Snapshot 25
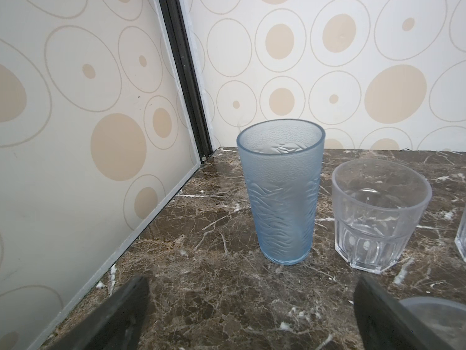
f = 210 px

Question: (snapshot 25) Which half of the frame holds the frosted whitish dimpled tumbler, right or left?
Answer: right

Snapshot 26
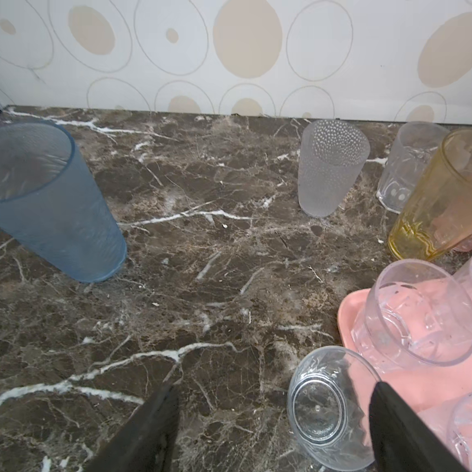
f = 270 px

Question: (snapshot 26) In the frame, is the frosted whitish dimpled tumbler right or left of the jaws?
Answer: right

